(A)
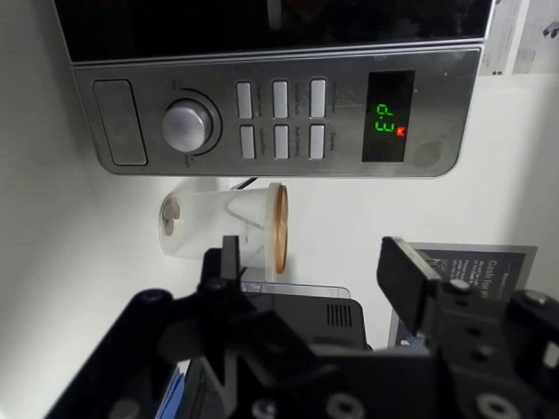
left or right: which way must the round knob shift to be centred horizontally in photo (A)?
right
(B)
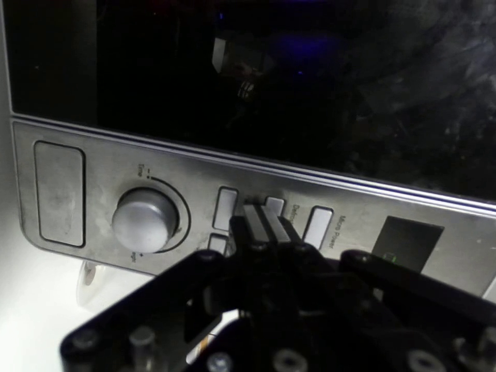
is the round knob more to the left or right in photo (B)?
left
